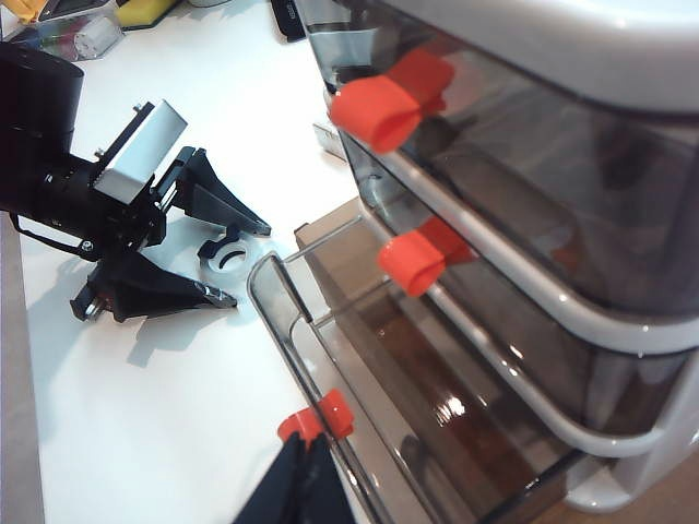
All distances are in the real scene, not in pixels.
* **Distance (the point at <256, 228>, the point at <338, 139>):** 111mm
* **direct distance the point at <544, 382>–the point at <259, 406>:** 220mm
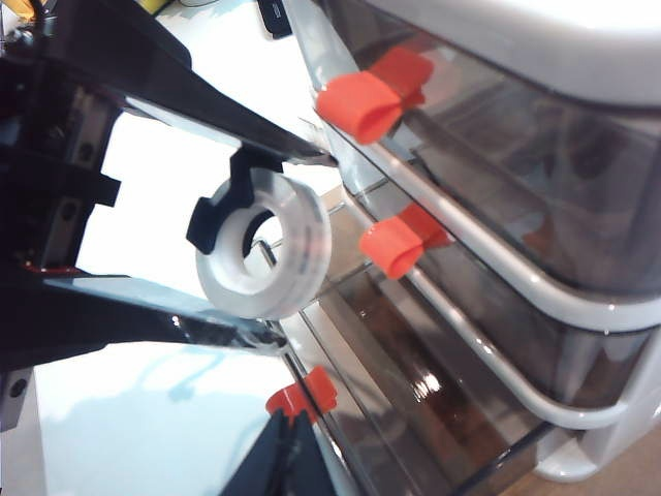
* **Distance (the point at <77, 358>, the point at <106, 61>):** 314mm
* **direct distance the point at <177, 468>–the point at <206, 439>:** 23mm
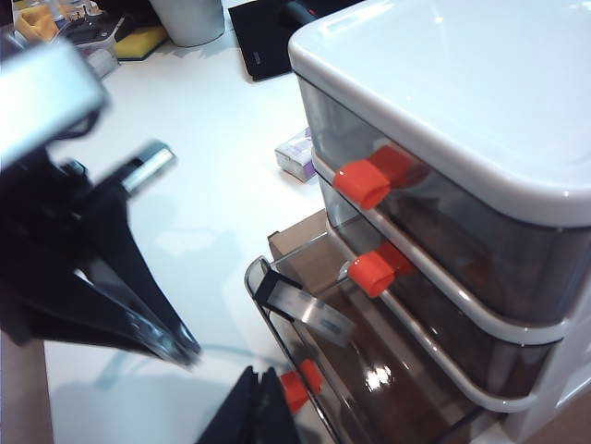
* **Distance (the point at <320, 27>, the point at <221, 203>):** 346mm
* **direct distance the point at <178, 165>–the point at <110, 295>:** 392mm
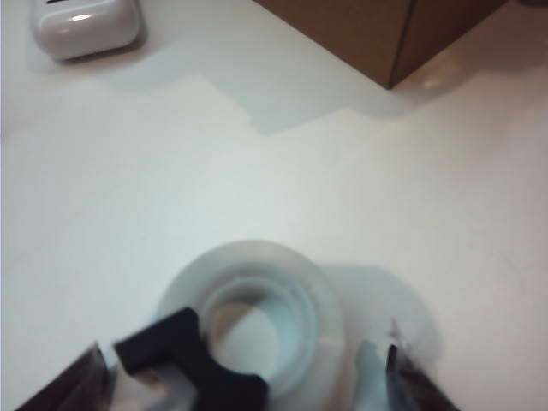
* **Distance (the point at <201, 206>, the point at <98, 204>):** 36mm
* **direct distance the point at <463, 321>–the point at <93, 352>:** 99mm
